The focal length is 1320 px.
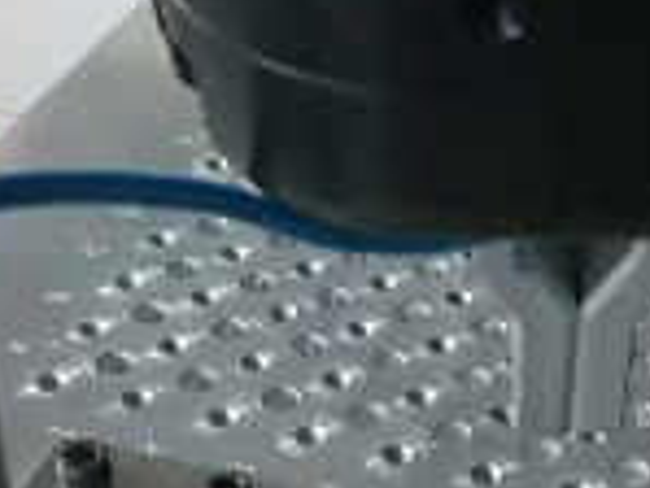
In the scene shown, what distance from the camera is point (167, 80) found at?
42.7 cm

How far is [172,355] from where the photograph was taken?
1.043 feet

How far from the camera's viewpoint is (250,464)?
285 mm

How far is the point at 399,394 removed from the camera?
0.305 meters

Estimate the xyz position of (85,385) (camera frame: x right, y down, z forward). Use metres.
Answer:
(-0.054, 0.032, 0.305)

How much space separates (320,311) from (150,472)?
2.81 inches

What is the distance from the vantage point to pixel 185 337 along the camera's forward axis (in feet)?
1.053

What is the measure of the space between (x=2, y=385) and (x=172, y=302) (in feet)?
0.153

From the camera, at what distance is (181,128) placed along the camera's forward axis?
402mm

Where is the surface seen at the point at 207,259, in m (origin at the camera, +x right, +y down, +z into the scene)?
(-0.030, 0.004, 0.347)

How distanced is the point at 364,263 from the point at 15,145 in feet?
0.364

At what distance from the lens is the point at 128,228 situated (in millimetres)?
357

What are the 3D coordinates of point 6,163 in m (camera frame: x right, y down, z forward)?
(-0.088, -0.022, 0.383)

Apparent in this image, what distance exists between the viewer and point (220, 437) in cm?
29.2

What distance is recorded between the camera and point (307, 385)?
0.306m
